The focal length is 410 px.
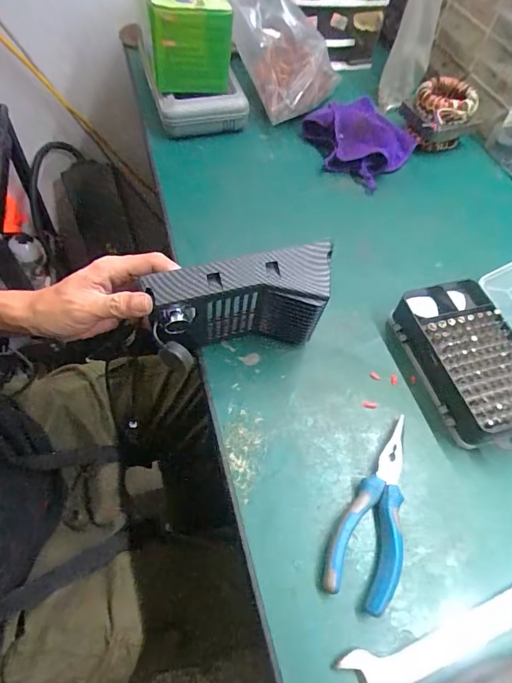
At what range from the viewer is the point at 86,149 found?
3.093 ft

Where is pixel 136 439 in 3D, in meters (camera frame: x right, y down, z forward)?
(-0.204, 0.167, 0.704)

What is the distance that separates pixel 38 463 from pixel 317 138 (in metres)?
0.584

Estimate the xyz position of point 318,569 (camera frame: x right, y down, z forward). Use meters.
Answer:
(0.048, 0.177, 0.318)

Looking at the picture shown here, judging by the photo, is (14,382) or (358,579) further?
(14,382)

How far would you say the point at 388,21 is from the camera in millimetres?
736

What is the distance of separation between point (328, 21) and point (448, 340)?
25.18 inches

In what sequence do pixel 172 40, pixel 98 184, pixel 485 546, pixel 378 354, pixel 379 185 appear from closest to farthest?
pixel 485 546, pixel 378 354, pixel 172 40, pixel 379 185, pixel 98 184

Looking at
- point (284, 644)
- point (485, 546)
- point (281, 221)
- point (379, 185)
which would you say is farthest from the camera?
point (281, 221)

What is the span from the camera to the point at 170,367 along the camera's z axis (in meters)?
0.711

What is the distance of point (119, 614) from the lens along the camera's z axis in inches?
18.42

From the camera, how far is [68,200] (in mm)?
995

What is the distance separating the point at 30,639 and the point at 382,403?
1.459ft

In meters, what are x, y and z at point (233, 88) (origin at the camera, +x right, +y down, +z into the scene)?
(-0.032, -0.369, 0.601)

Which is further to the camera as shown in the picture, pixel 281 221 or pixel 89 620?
pixel 281 221

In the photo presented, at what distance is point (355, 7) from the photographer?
2.280ft

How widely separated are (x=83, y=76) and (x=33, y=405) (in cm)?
65.1

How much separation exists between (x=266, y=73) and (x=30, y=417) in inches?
24.47

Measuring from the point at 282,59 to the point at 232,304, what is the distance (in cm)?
49.5

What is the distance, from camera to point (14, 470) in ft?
1.636

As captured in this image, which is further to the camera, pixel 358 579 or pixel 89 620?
pixel 89 620

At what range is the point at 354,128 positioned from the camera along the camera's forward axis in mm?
579

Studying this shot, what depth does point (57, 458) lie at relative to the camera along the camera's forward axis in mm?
540
